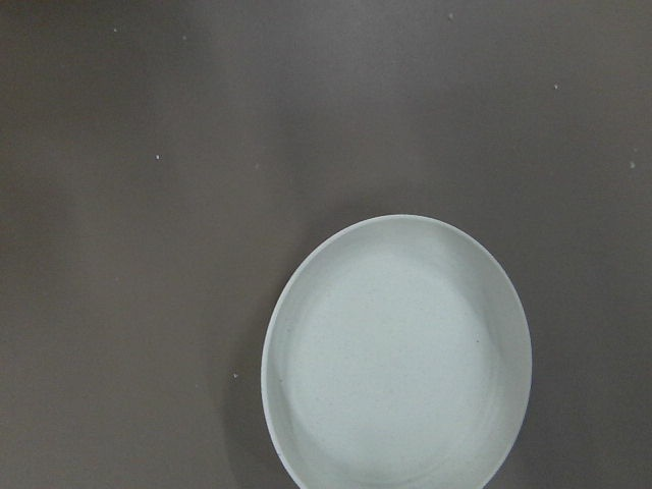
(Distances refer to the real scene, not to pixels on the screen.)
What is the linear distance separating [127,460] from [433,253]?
237mm

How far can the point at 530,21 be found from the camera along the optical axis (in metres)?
0.40

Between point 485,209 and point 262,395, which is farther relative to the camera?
point 485,209

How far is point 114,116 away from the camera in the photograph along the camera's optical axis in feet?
0.92

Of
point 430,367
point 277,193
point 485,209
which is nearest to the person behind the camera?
point 277,193

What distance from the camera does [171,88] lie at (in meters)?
0.29

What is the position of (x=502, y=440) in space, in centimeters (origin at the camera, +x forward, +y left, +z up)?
(35.2, -13.1, -14.4)

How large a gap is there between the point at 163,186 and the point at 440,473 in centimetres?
27.4

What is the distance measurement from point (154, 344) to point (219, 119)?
14.4cm

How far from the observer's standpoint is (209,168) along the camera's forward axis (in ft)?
0.97

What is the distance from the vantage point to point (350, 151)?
1.095 feet

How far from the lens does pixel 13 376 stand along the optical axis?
10.01 inches

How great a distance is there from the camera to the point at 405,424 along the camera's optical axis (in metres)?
0.34

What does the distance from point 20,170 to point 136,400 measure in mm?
145

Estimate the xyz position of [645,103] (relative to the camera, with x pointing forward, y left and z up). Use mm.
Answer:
(450, -304, 138)

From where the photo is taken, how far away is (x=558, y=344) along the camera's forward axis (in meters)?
0.40

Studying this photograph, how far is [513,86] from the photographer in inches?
15.40

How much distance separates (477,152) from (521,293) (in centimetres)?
12.0

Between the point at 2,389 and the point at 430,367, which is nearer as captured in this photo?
the point at 2,389

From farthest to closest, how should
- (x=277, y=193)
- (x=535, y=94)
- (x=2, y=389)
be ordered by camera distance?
(x=535, y=94), (x=277, y=193), (x=2, y=389)

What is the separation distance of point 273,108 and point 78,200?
0.13m

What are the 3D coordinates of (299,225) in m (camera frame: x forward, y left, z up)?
(0.317, 0.018, 0.015)

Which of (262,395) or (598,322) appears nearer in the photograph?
(262,395)
